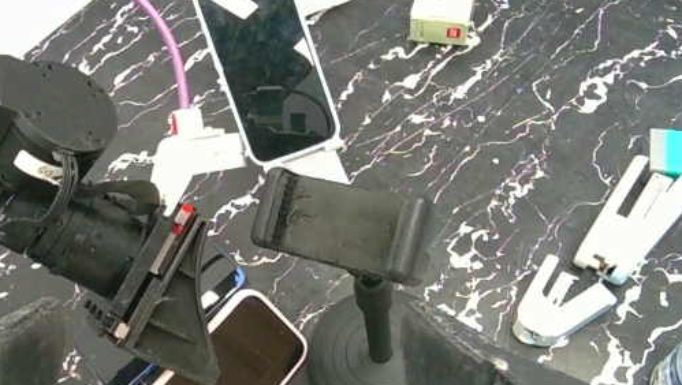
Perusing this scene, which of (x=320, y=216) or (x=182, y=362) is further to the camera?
(x=182, y=362)

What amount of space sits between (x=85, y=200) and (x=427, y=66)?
0.380 metres

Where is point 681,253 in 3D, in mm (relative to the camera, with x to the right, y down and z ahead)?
(250, 47, 474)

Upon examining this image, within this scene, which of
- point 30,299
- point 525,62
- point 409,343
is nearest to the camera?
point 409,343

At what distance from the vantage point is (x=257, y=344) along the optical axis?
0.426m

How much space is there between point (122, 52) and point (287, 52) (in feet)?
1.011

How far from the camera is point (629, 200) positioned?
0.480 meters

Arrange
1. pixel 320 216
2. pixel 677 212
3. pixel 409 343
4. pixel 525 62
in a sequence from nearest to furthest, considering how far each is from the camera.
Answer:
pixel 409 343, pixel 320 216, pixel 677 212, pixel 525 62

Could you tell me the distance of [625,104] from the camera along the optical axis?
0.559 m

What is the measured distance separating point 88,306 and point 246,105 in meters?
0.194

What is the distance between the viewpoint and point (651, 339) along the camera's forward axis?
439 mm

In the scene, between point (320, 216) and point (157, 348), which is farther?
point (157, 348)

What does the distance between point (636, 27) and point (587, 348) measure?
0.330 meters

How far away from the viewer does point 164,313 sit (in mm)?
372

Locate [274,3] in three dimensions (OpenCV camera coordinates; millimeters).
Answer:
(-53, -142, 457)

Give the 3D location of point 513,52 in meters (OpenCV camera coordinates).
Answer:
(0.162, -0.133, 0.609)

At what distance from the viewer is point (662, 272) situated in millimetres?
467

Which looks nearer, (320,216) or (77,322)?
(320,216)

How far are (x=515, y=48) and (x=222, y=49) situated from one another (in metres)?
0.302

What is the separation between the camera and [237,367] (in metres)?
0.417

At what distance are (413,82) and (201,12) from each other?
23.1 cm

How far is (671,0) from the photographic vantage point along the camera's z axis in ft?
2.045

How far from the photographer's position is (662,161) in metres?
0.495
